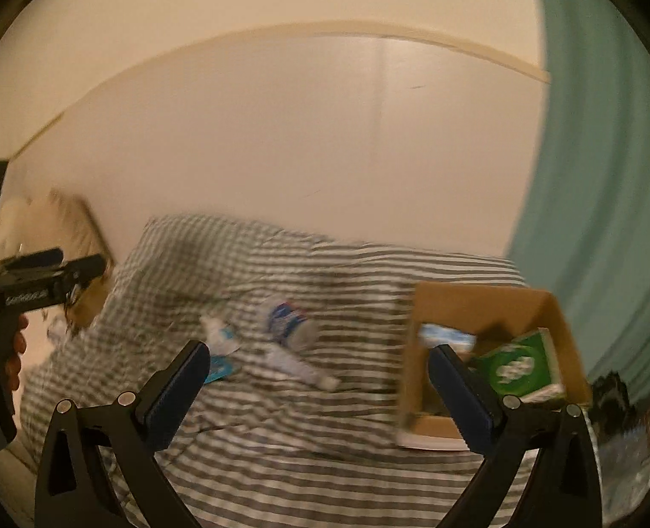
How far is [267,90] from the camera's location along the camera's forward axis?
389mm

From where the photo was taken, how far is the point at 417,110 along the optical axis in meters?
0.373

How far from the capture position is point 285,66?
14.16 inches

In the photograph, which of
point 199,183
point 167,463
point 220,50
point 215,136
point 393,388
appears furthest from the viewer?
point 199,183

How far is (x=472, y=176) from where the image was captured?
0.414 meters

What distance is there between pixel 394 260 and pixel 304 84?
35.0 cm

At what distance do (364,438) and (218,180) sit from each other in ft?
1.724

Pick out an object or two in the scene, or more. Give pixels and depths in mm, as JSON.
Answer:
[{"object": "white tube", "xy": [301, 368], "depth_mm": 344}, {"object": "green box", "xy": [519, 365], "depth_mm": 205}, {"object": "bottle", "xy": [220, 334], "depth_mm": 359}, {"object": "packet", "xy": [220, 368], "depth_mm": 327}]

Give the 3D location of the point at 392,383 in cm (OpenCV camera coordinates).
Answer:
(9.0, 15.8, 31.7)

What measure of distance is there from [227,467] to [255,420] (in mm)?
65

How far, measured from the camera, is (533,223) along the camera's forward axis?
454 mm

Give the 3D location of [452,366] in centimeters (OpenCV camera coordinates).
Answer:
(4.8, 3.9, 8.6)

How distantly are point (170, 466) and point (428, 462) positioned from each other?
0.915ft

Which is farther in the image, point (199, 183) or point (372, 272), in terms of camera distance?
point (199, 183)

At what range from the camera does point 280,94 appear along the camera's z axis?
0.392 metres

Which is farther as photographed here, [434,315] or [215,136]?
[215,136]

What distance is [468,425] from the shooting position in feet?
0.220

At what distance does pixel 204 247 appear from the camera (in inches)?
18.93
